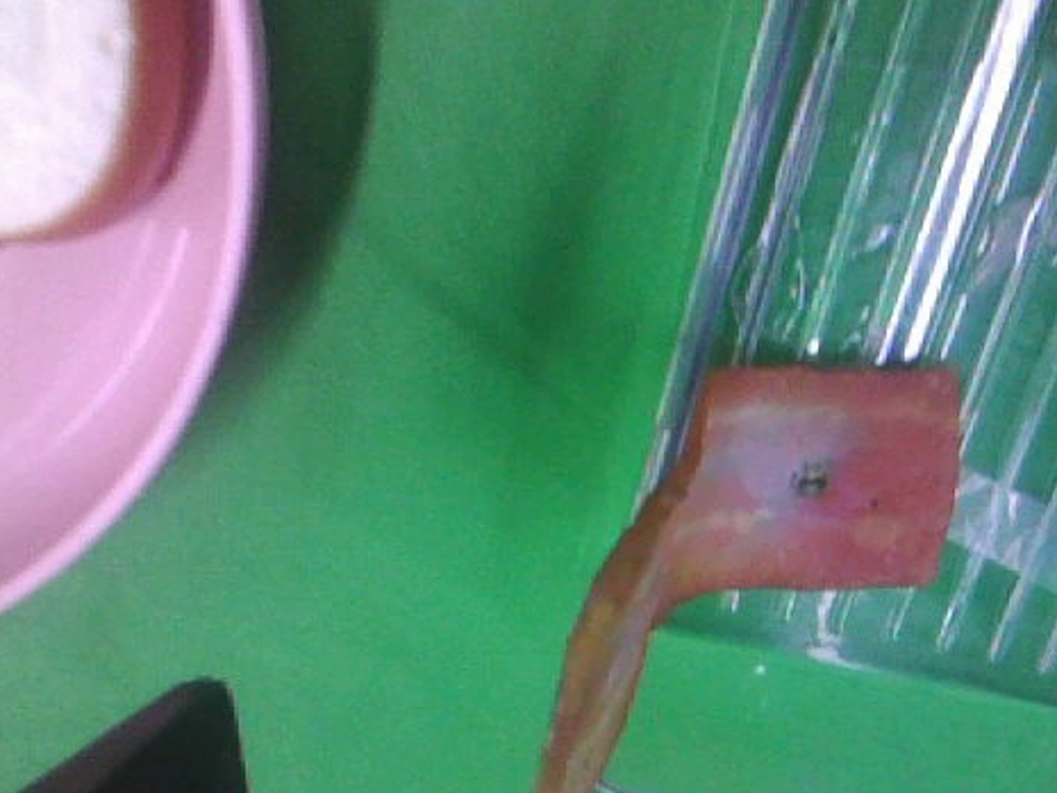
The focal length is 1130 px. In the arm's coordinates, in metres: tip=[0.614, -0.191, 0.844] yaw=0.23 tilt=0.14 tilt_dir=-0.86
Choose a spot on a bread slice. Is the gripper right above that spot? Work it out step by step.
Bread slice: at (60, 39)
Spot straight below the gripper: (643, 606)
Gap right in the picture ~ -0.076 m
Gap up in the picture ~ 0.058 m
Picture right, in the arm's axes = (cos(yaw), sin(yaw)) = (cos(0.23), sin(0.23)) = (0.974, 0.228)
Picture up, in the arm's axes = (-sin(yaw), cos(yaw)) = (-0.228, 0.974)
Move = gap right * picture right + gap up * picture up = -0.076 * (0.974, 0.228) + 0.058 * (-0.228, 0.974) = (-0.087, 0.039) m
Goal = tip + move = (0.614, -0.191) + (-0.087, 0.039) = (0.527, -0.152) m
Length of the move = sqrt((-0.087)**2 + 0.039**2) = 0.095 m
Lined up (within 0.02 m)? 0.095 >= 0.02, so no
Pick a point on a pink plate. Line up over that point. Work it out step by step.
Pink plate: at (76, 346)
Spot straight below the gripper: (643, 606)
Gap right in the picture ~ -0.088 m
Gap up in the picture ~ 0.008 m
Picture right, in the arm's axes = (cos(yaw), sin(yaw)) = (cos(0.23), sin(0.23)) = (0.974, 0.228)
Picture up, in the arm's axes = (-sin(yaw), cos(yaw)) = (-0.228, 0.974)
Move = gap right * picture right + gap up * picture up = -0.088 * (0.974, 0.228) + 0.008 * (-0.228, 0.974) = (-0.088, -0.012) m
Goal = tip + move = (0.614, -0.191) + (-0.088, -0.012) = (0.526, -0.203) m
Length of the move = sqrt((-0.088)**2 + (-0.012)**2) = 0.089 m
Lined up to begin with (within 0.02 m)? 0.089 >= 0.02, so no
